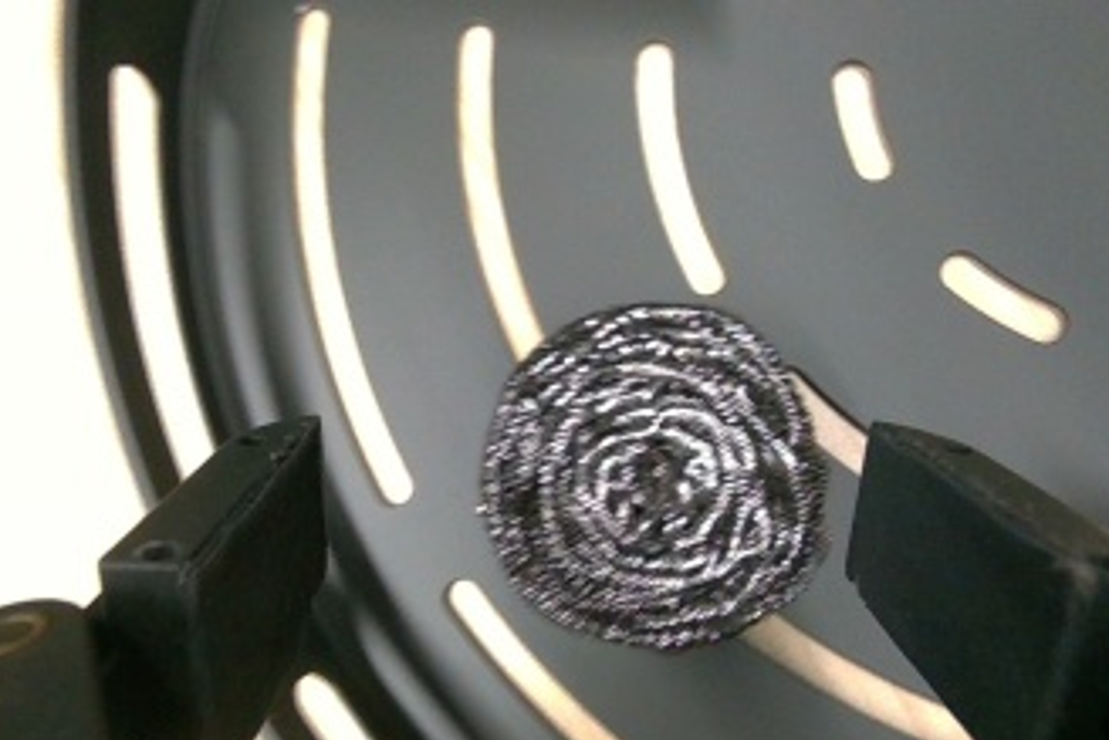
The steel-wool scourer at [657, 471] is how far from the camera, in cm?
Around 11.7 centimetres.

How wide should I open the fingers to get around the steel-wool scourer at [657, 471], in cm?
The steel-wool scourer at [657, 471]: about 5.5 centimetres.

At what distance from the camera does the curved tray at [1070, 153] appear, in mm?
It's roughly 145 millimetres from the lens.

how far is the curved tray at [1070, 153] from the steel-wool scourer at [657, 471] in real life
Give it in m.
They're about 0.110 metres apart.

